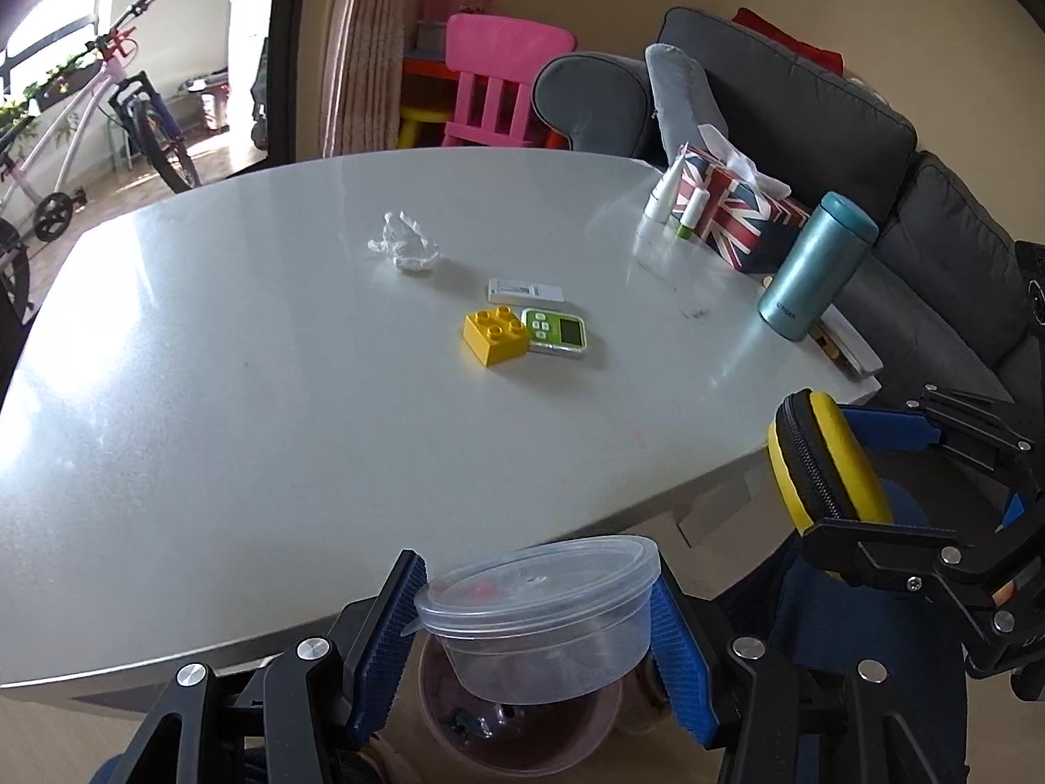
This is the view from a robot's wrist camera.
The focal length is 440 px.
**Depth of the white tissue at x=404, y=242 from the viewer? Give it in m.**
0.296 m

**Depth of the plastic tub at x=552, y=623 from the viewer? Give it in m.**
0.081 m

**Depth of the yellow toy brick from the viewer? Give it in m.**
0.262 m

